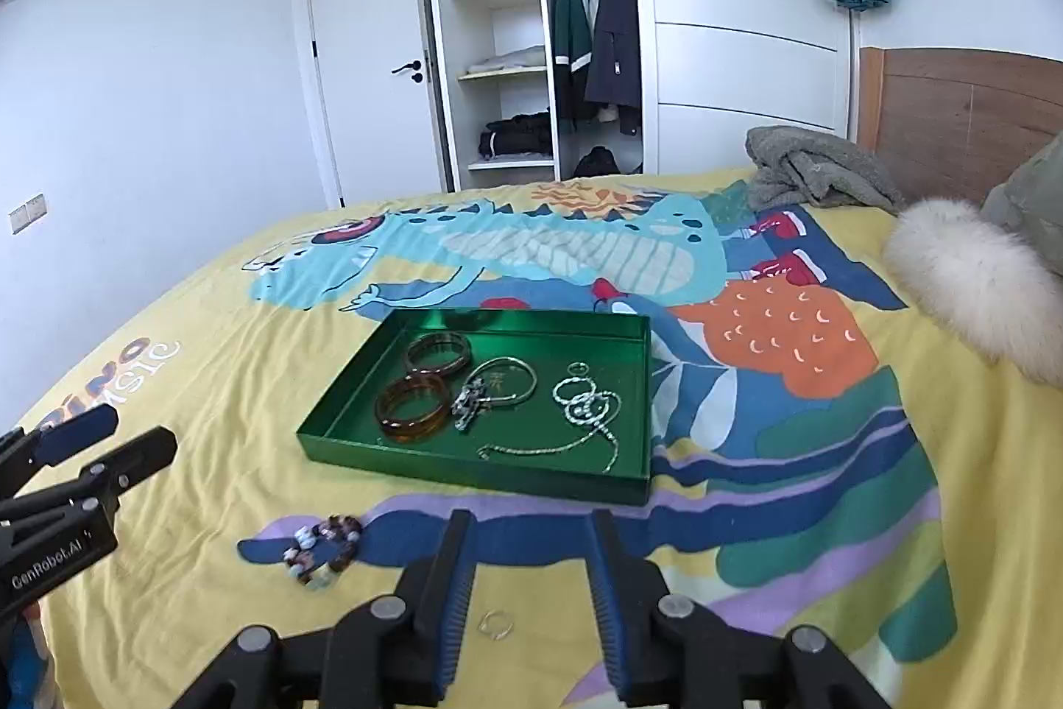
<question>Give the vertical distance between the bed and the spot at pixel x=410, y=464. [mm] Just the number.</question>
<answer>15</answer>
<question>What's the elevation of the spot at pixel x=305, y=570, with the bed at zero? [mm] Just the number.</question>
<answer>0</answer>
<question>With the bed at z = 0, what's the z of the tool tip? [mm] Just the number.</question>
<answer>158</answer>
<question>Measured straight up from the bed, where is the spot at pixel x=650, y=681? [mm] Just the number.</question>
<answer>192</answer>
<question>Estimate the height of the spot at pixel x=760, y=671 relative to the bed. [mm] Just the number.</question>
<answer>191</answer>
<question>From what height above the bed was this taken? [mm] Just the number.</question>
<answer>269</answer>
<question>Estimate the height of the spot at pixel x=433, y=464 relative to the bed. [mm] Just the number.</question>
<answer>19</answer>
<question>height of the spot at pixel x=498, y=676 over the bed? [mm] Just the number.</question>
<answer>0</answer>
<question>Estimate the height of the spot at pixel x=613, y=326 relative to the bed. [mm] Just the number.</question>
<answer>15</answer>
